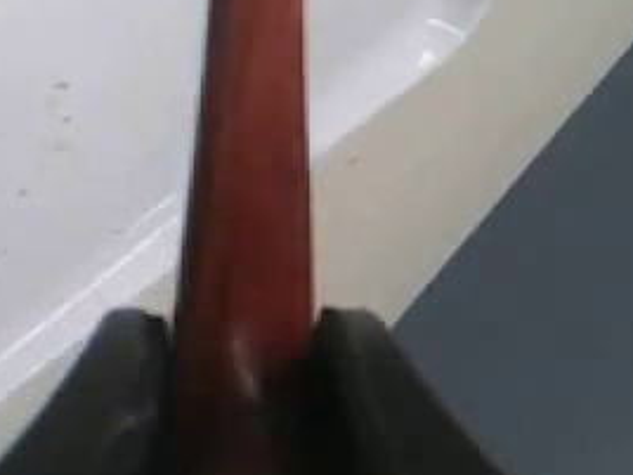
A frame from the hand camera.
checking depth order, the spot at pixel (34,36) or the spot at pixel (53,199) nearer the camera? the spot at pixel (34,36)
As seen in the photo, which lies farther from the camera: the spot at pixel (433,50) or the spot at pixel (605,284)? the spot at pixel (605,284)
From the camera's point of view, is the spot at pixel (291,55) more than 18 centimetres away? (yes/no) no
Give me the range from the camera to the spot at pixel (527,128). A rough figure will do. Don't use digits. fifty-eight centimetres
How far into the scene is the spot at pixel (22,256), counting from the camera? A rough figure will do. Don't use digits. thirty-six centimetres
